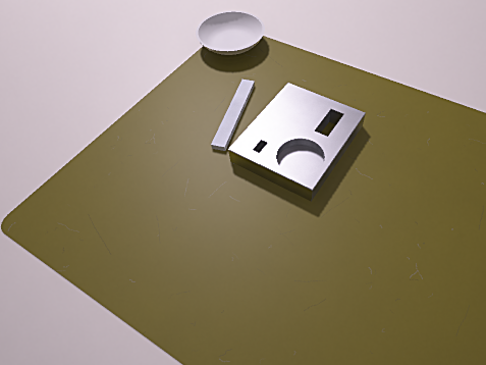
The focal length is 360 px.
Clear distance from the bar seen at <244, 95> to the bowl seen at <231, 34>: 1.5in
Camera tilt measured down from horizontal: 54 deg
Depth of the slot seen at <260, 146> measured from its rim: 0.5in
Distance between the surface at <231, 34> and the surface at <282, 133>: 7.9in
